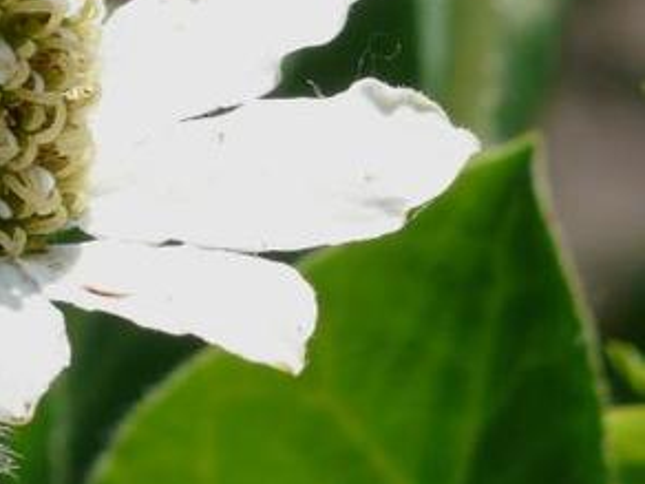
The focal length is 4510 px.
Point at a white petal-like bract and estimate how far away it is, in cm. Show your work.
Pixel: (286, 173)
Endpoints: (87, 213), (476, 142)
Span in pixels = sqrt((476 - 87)^2 + (213 - 142)^2) = 395 px
True span: about 2.0 cm
Distance from the camera = focal length * true span / span in pixels = 4510 * 2.0 / 395 = 22.8 cm
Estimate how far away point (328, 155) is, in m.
0.228
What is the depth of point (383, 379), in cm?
26.5
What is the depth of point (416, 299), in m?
0.263
